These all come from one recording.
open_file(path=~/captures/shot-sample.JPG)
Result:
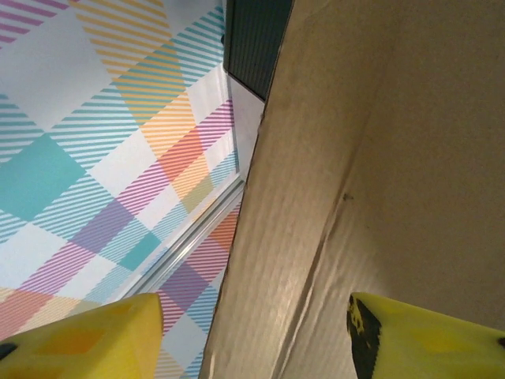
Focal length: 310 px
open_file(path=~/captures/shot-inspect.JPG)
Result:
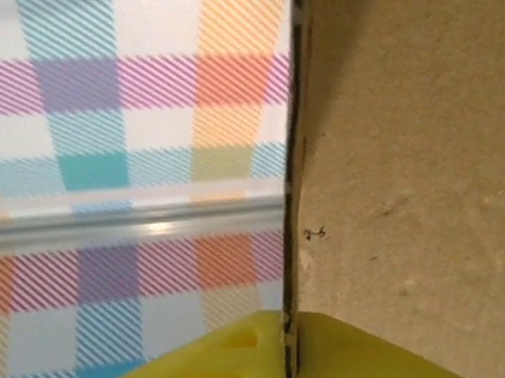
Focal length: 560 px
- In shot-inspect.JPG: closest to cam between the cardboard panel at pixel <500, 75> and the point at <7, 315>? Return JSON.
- {"value": "cardboard panel at pixel <500, 75>"}
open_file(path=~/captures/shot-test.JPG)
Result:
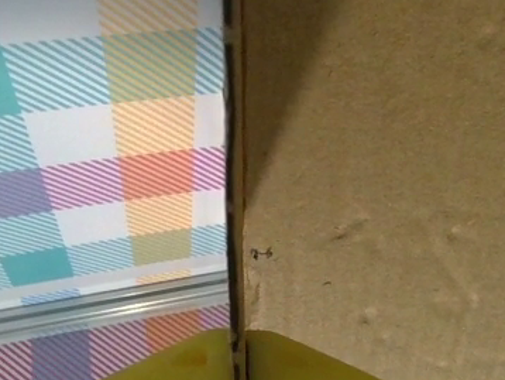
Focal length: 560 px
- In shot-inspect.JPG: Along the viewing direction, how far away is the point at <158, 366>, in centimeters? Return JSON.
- {"value_cm": 7.6}
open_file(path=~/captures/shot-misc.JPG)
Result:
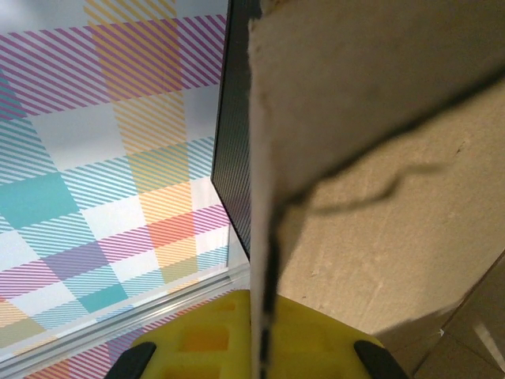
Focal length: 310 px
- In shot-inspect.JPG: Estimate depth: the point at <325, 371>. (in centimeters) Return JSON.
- {"value_cm": 7.4}
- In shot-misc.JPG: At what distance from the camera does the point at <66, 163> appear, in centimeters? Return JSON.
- {"value_cm": 39.9}
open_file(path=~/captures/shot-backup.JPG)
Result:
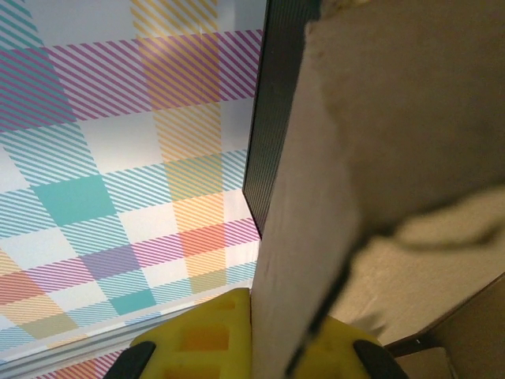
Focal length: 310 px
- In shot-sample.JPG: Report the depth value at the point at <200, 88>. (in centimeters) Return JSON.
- {"value_cm": 46.5}
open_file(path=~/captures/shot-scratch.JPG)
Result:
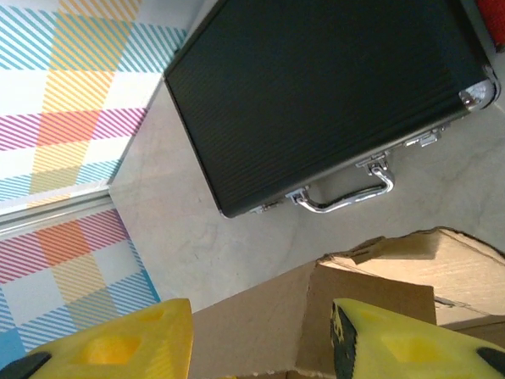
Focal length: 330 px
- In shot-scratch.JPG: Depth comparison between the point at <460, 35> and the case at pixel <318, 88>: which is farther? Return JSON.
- {"value": "case at pixel <318, 88>"}
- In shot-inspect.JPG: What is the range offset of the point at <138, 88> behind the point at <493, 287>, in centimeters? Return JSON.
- {"value_cm": 52.4}
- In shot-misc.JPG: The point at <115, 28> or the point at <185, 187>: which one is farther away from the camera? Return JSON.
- {"value": "point at <185, 187>"}
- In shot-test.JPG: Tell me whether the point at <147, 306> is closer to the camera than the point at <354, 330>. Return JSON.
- {"value": false}
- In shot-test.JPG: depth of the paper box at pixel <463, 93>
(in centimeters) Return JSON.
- {"value_cm": 10.1}
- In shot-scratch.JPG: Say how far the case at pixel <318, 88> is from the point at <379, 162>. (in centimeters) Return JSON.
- {"value_cm": 8.4}
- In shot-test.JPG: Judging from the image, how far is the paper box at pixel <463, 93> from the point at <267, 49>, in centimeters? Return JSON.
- {"value_cm": 3.8}
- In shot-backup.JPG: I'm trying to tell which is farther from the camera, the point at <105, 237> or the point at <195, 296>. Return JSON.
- {"value": "point at <195, 296>"}
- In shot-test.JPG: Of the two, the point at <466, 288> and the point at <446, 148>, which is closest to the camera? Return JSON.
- {"value": "point at <446, 148>"}
